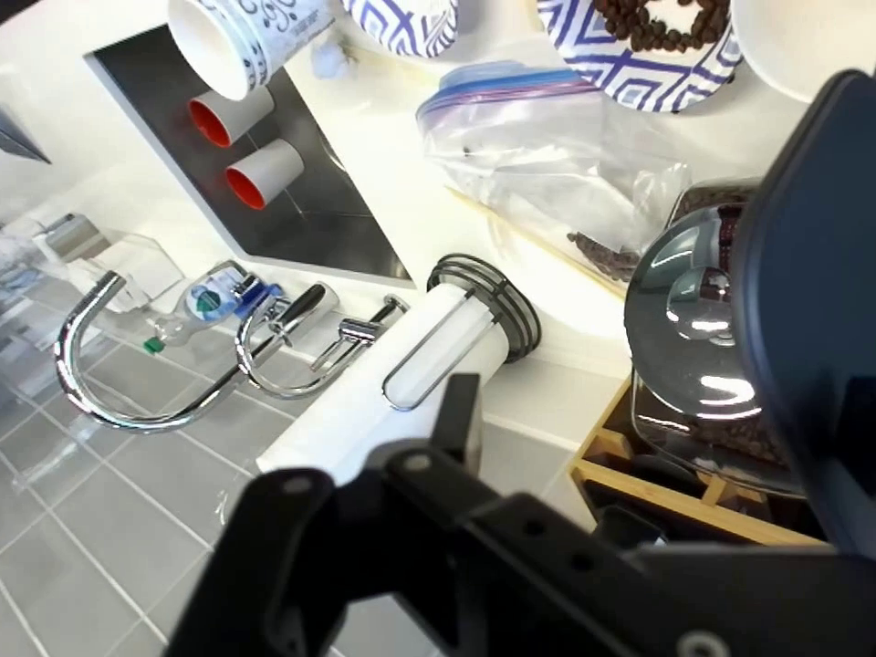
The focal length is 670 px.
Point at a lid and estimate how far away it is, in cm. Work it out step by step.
Location: (679, 318)
Edges: (674, 224), (699, 418)
Size in the image = sqrt((699 - 674)^2 + (418 - 224)^2) = 196 px
True size ≈ 12.0 cm
Distance from the camera = focal length * true size / size in the image = 670 * 12.0 / 196 = 41.0 cm
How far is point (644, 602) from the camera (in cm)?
7.5
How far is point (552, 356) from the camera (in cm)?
86.4
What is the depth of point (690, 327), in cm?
39.6
